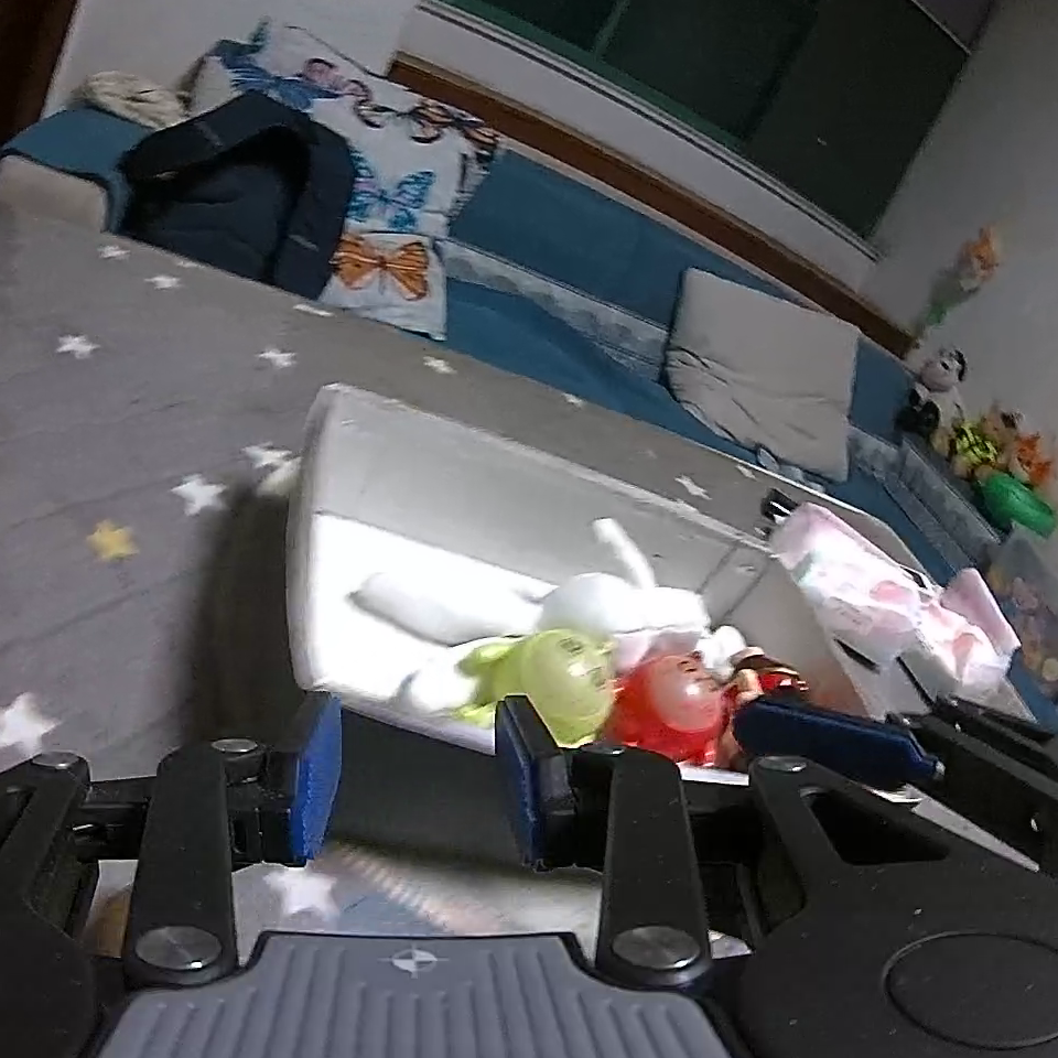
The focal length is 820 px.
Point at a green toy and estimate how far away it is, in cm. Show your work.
Pixel: (562, 672)
Edge pixels: (460, 661), (613, 698)
Apparent size = √((613 − 460)² + (698 − 661)²) = 157 px
Actual size ≈ 6.4 cm
Depth = focal length × actual size / apparent size = 820 × 6.4 / 157 = 33.4 cm
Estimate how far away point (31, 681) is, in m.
0.262
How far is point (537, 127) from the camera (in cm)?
208.2
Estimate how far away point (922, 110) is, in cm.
253.4
